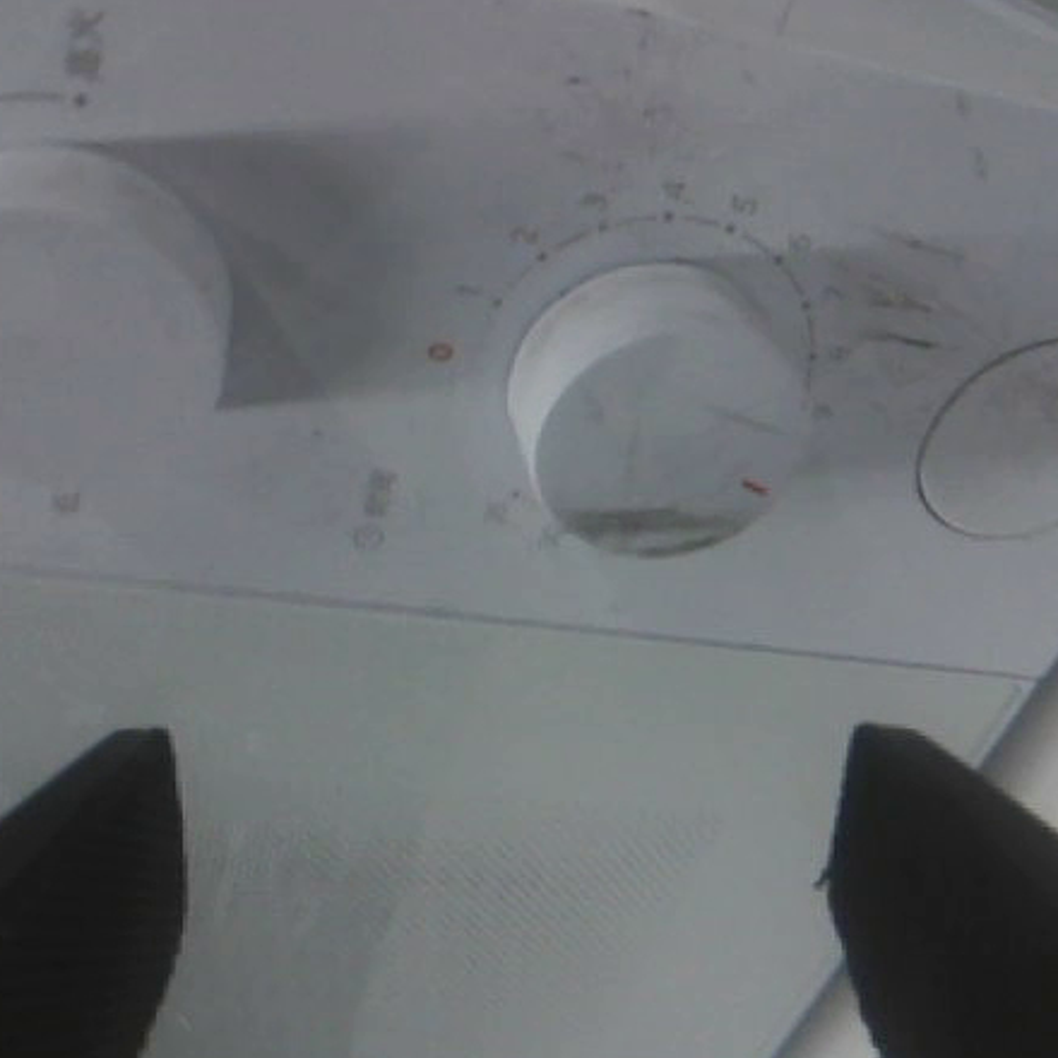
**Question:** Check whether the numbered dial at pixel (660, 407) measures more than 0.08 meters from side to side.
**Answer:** no

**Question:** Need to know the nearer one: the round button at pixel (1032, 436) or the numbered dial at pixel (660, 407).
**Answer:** Looks like the numbered dial.

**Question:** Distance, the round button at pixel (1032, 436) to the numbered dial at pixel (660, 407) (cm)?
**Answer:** About 6.8 centimeters, straight-line.

